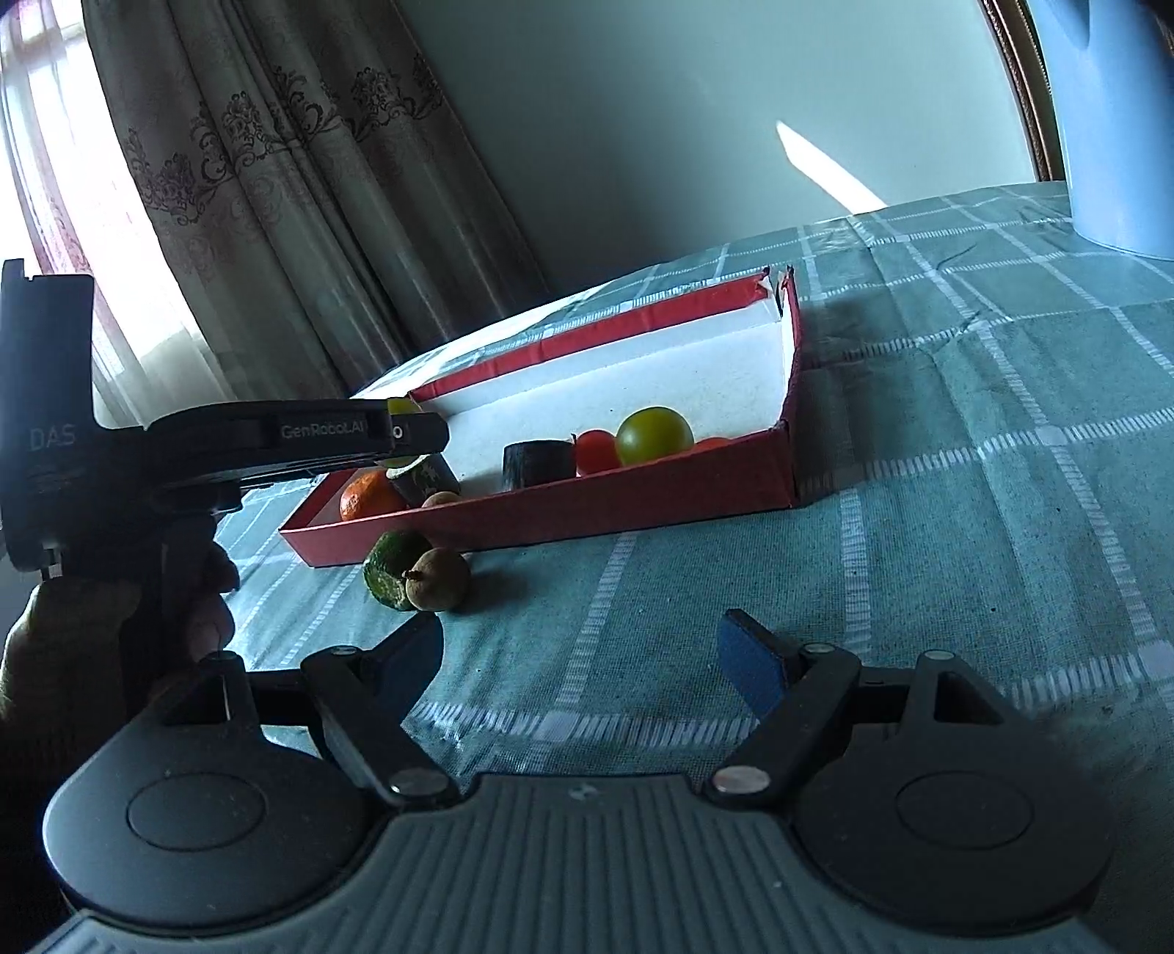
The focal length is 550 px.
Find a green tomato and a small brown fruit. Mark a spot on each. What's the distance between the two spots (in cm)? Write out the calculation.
Green tomato: at (654, 432), depth ≈ 22.9 cm
Small brown fruit: at (438, 581), depth ≈ 22.7 cm
Offset across the image ≈ 11.1 cm
Depth offset = 22.9 - 22.7 = 0.2 cm
Straight-line distance = sqrt(offset across the image^2 + depth offset^2) = sqrt(11.1^2 + 0.2^2) = 11.1 cm
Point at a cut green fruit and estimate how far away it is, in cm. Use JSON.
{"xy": [397, 551], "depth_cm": 25.2}
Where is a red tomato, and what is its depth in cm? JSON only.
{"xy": [596, 445], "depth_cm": 25.7}
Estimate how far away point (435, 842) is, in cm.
4.6
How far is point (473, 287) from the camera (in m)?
1.274
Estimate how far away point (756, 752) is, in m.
0.062
